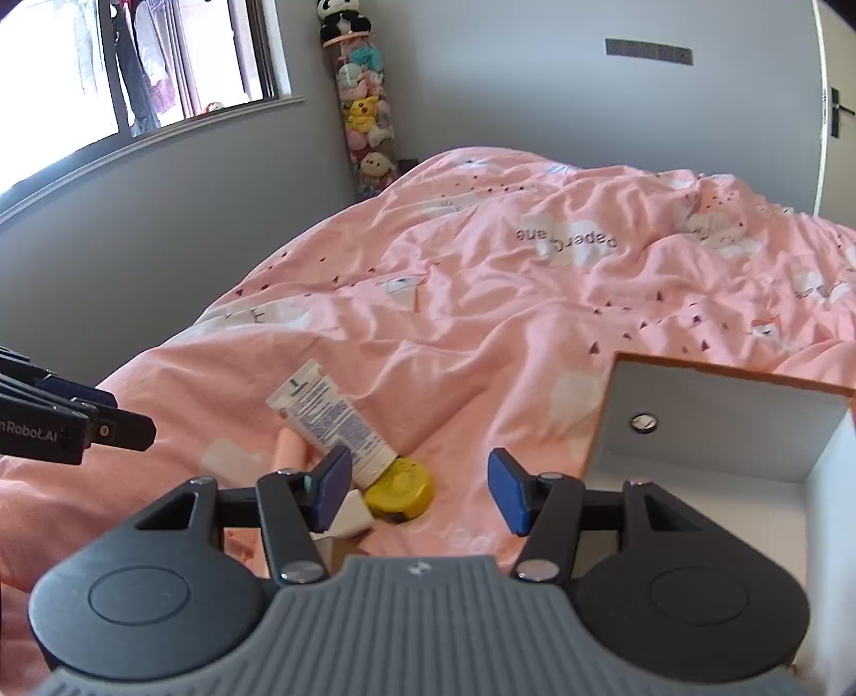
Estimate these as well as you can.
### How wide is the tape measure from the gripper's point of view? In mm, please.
55 mm

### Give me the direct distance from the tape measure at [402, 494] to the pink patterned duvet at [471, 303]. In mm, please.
264 mm

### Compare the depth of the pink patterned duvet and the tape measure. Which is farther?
the pink patterned duvet

